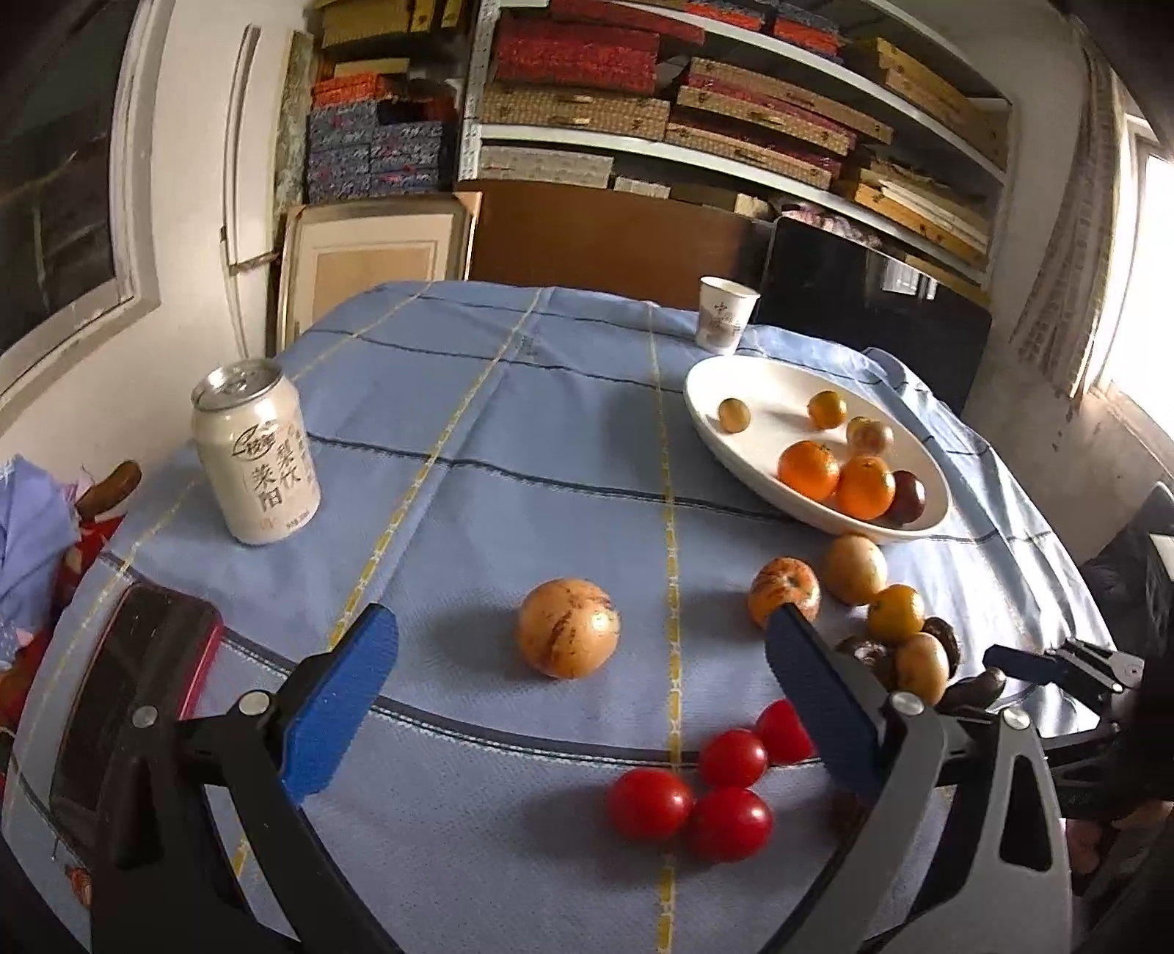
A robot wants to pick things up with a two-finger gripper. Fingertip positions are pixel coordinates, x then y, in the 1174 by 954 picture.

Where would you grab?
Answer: [[495, 625], [636, 654]]

